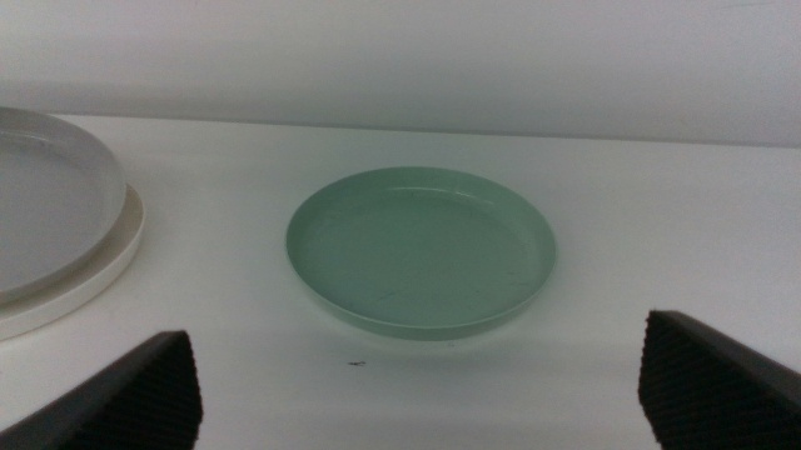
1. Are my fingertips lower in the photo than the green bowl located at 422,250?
Yes.
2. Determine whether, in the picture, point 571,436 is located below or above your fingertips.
Below.
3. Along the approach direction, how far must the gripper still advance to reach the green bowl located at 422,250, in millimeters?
Approximately 283 mm.
